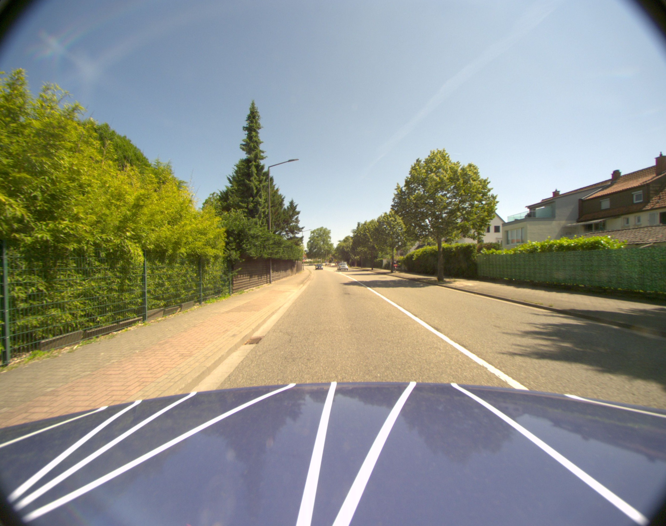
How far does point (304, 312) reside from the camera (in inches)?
314

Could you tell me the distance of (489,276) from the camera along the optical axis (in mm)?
15112

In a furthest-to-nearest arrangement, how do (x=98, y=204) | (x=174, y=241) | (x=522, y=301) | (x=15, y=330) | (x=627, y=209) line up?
(x=627, y=209), (x=522, y=301), (x=174, y=241), (x=98, y=204), (x=15, y=330)

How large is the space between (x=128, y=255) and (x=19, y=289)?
1813 millimetres

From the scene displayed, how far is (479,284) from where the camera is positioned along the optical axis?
14.1 metres

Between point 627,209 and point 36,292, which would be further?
point 627,209

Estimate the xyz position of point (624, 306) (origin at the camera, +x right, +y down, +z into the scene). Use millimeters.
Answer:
(9025, 1276, 7271)

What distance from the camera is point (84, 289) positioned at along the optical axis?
4748 millimetres

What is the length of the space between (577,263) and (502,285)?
4045mm

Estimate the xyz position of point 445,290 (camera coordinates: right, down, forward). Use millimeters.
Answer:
(6003, 1320, 12608)

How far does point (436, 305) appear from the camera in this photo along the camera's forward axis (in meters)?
8.54

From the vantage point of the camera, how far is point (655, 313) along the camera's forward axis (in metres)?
6.23

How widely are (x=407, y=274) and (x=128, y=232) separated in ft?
78.5

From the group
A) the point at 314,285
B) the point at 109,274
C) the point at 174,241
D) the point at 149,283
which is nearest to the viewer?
the point at 109,274

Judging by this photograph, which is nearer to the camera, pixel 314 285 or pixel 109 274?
pixel 109 274

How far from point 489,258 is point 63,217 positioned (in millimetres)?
18426

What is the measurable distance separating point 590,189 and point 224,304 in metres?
42.9

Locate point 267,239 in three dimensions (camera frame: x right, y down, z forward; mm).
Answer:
(-3917, -1510, 13612)

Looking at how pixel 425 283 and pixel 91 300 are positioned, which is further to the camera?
pixel 425 283

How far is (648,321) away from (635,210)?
99.0ft

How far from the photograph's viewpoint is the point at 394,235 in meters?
26.5

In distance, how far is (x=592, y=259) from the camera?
29.7 ft

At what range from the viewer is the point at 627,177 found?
1092 inches
